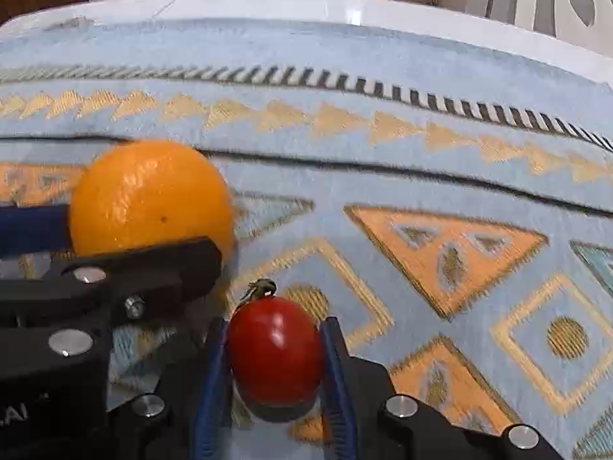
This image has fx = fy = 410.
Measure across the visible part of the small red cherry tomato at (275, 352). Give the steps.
Real size ≈ 3.3 cm
Opposite edges: (266, 292), (284, 407)
Size in the image = sqrt((284 - 266)^2 + (407 - 292)^2) = 116 px
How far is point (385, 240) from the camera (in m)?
0.148
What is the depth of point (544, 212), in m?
0.149
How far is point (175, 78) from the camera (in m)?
0.227
